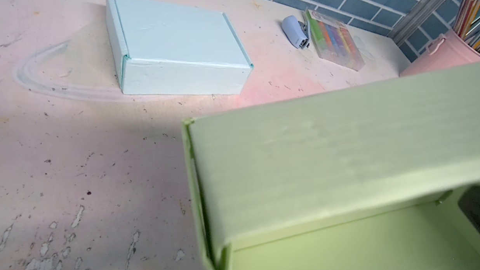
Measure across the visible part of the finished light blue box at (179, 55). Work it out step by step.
Physical size ≈ 11.1 cm
Edge pixels: (179, 5), (179, 94)
Apparent size = 94 − 5 = 89 px
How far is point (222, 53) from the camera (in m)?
0.311
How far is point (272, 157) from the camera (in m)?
0.067
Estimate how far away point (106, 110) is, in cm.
26.1
